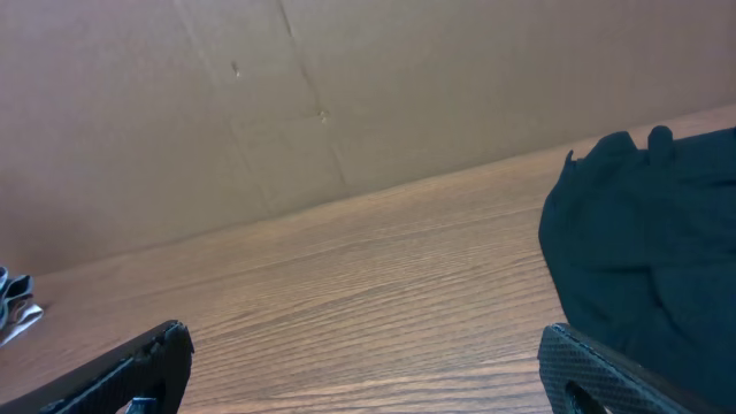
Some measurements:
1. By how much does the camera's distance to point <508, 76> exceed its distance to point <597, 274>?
238 millimetres
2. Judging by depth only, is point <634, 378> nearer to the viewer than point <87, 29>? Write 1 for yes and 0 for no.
1
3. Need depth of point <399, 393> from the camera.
287 millimetres
